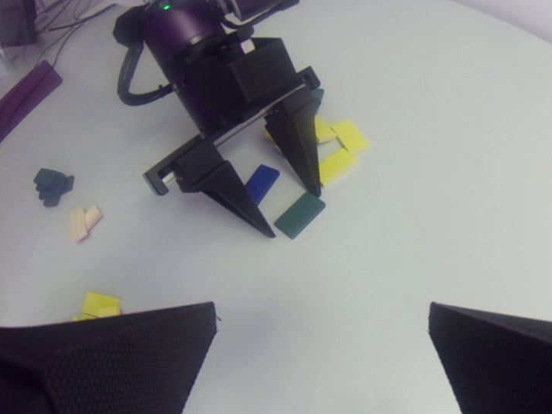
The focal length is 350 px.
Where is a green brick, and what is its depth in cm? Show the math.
Location: (299, 215)
Edge pixels: (283, 231), (317, 197)
Apparent span = sqrt((317 - 283)^2 + (231 - 197)^2) = 48 px
True span: about 4.2 cm
Depth = focal length * true span / apparent span = 350 * 4.2 / 48 = 30.6 cm
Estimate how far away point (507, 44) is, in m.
0.436
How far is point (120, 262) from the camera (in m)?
0.289
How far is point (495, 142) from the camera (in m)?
0.333
